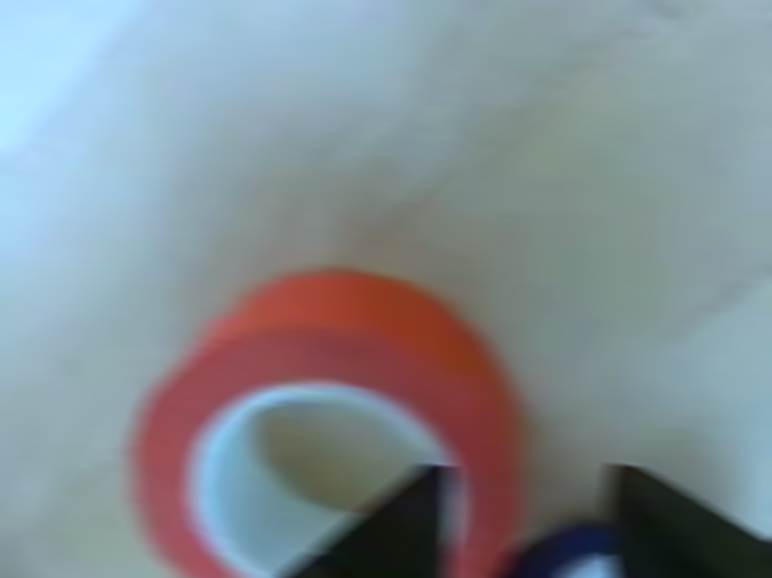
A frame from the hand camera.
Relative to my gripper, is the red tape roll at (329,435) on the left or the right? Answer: Left.
